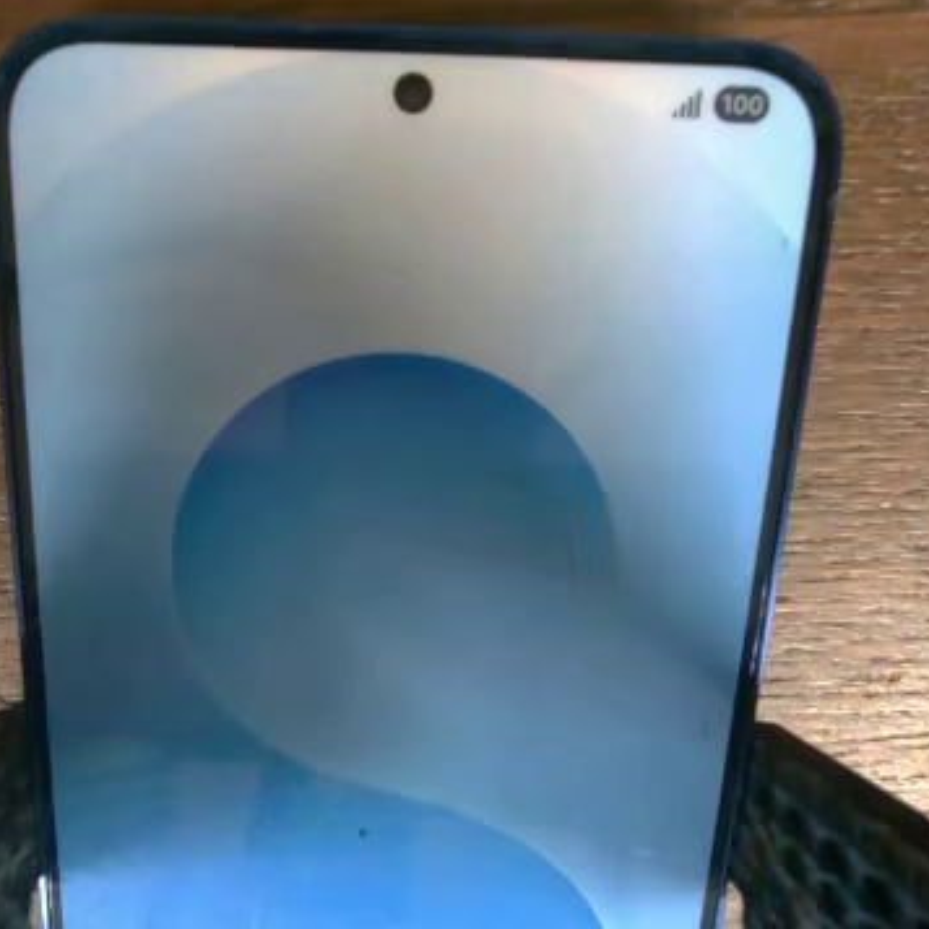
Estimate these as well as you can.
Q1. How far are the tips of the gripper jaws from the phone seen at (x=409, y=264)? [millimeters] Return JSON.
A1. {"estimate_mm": 56}

